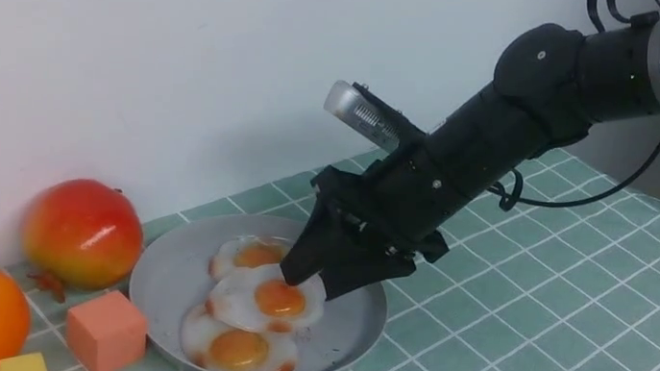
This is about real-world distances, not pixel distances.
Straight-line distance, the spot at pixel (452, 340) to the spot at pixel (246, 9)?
About 299mm.
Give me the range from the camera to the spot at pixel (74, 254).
About 593mm.
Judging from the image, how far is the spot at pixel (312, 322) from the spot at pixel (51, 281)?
About 182mm.
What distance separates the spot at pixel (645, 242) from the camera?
About 836mm.
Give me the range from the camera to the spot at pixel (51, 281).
About 601mm.
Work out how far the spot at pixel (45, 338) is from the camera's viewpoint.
About 595mm.
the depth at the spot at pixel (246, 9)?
About 669mm.
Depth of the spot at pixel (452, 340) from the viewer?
About 666mm.
